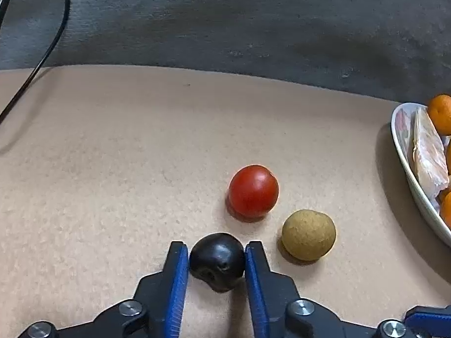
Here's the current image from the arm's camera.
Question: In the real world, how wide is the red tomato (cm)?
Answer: 2.5 centimetres

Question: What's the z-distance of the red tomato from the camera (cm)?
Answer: 13.7 centimetres

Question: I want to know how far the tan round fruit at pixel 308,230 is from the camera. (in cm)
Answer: 12.9 centimetres

